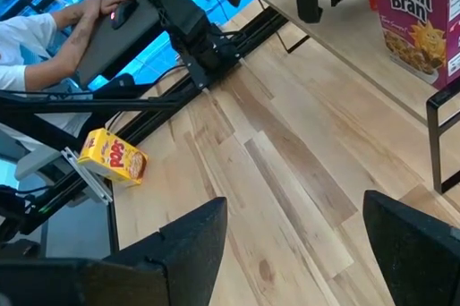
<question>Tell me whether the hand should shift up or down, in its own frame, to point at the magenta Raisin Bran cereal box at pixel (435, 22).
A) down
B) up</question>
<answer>B</answer>
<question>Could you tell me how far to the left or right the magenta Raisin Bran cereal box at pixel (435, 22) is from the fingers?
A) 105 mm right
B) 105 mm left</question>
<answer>A</answer>
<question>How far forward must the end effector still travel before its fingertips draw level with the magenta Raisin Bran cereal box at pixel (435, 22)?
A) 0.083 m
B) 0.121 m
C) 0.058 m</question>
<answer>B</answer>
